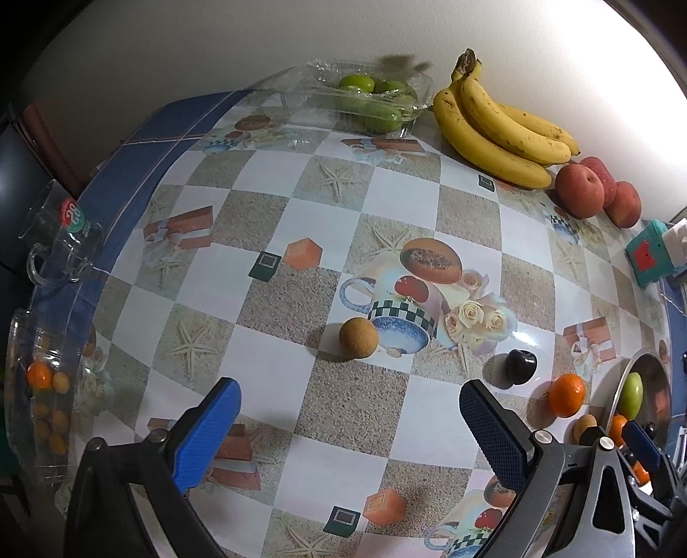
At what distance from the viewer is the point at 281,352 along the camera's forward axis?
0.597ft

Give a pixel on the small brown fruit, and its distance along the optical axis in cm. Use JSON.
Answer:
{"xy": [359, 337], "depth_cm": 16.5}

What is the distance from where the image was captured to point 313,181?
23.4 centimetres

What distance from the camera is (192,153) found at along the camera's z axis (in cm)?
25.5

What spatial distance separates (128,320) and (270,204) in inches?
7.03

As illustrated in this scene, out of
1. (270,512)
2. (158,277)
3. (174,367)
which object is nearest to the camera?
(270,512)

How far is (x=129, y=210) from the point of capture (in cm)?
23.3

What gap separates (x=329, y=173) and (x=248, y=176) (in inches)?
3.31

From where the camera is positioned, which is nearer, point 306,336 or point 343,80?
point 306,336

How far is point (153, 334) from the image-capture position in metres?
0.183

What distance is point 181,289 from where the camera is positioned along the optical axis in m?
0.197

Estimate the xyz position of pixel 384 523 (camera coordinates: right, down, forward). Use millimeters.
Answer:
(26, 157, 137)

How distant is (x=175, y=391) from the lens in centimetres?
16.7

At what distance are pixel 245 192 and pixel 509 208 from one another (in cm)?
27.3

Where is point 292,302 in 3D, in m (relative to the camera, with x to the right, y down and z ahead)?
(-0.041, 0.000, 0.195)

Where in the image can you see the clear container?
[41, 404]

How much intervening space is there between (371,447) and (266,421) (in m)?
0.074

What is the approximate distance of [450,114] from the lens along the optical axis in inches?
8.85

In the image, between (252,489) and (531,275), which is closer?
(252,489)
